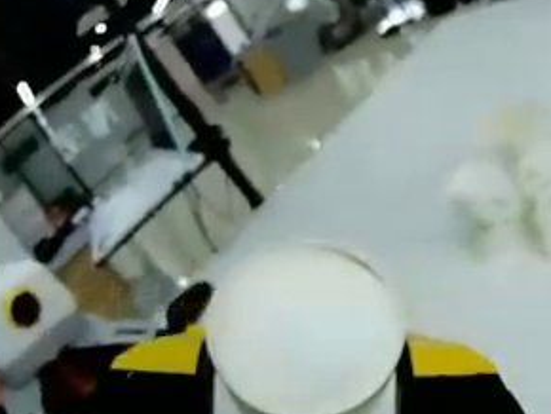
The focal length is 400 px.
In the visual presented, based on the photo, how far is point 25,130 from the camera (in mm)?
4742

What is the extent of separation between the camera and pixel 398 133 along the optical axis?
664 millimetres

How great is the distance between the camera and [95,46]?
4810 millimetres

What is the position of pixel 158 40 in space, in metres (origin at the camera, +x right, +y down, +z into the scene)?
(-1.593, -2.177, 4.902)

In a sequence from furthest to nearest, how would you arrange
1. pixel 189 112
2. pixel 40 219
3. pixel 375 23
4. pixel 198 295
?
pixel 40 219
pixel 375 23
pixel 189 112
pixel 198 295

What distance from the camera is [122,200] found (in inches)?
33.68

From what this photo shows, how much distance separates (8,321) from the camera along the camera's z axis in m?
0.199

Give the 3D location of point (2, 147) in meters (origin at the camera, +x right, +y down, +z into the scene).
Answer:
(-3.837, -0.713, 4.675)

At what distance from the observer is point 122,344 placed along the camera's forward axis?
0.241 meters

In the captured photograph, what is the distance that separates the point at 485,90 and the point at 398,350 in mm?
635

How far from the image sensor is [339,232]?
0.546 metres

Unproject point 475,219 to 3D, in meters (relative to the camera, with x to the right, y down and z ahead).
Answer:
(0.173, 0.014, 0.320)

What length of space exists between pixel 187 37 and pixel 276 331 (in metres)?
5.464

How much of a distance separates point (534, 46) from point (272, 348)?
76.6cm

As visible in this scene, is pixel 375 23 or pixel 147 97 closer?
pixel 147 97

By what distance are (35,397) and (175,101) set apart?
0.701 metres

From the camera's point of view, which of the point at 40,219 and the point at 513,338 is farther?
the point at 40,219

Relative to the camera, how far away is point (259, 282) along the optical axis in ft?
0.341

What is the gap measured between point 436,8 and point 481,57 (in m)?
3.796

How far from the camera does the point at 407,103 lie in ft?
2.443

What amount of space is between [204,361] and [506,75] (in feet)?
2.254

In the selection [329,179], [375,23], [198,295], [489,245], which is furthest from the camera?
[375,23]

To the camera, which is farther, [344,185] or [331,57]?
[331,57]
